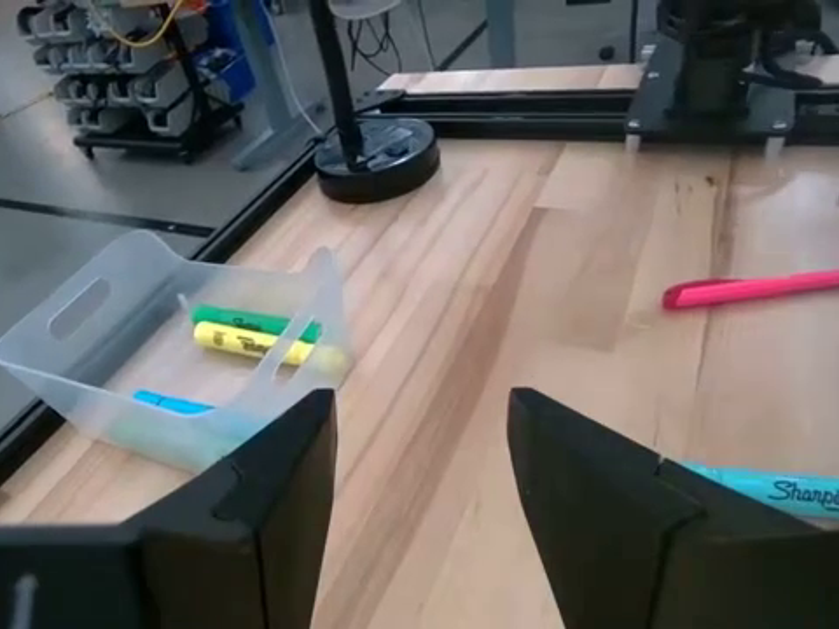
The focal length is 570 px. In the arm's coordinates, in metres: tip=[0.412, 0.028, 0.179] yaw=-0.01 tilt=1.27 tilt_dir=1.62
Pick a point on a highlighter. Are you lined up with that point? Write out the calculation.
Highlighter: pixel (811, 497)
Going straight down, the gripper lands: below the picture
Offset right in the picture ≈ 0.157 m
Offset up in the picture ≈ 0.075 m
Picture right, in the arm's axes = (cos(yaw), sin(yaw)) = (cos(-0.01), sin(-0.01)) = (1.000, -0.010)
Picture up, in the arm's axes = (-sin(yaw), cos(yaw)) = (0.010, 1.000)
Move = offset right · picture right + offset up · picture up = 0.157 · (1.000, -0.010) + 0.075 · (0.010, 1.000) = (0.158, 0.073) m
Goal = tip + move = (0.412, 0.028) + (0.158, 0.073) = (0.570, 0.101) m
Length of the move = √(0.158² + 0.073²) = 0.174 m
Lined up (within 0.02 m)? 0.174 ≥ 0.02, so no
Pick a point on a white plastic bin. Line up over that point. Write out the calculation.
White plastic bin: pixel (100, 346)
Going straight down, the gripper lands: below the picture
Offset right in the picture ≈ -0.251 m
Offset up in the picture ≈ 0.251 m
Picture right, in the arm's axes = (cos(yaw), sin(yaw)) = (cos(-0.01), sin(-0.01)) = (1.000, -0.010)
Picture up, in the arm's axes = (-sin(yaw), cos(yaw)) = (0.010, 1.000)
Move = offset right · picture right + offset up · picture up = -0.251 · (1.000, -0.010) + 0.251 · (0.010, 1.000) = (-0.248, 0.254) m
Goal = tip + move = (0.412, 0.028) + (-0.248, 0.254) = (0.164, 0.282) m
Length of the move = √((-0.248)² + 0.254²) = 0.355 m
Lined up to begin with (within 0.02 m)? 0.355 ≥ 0.02, so no
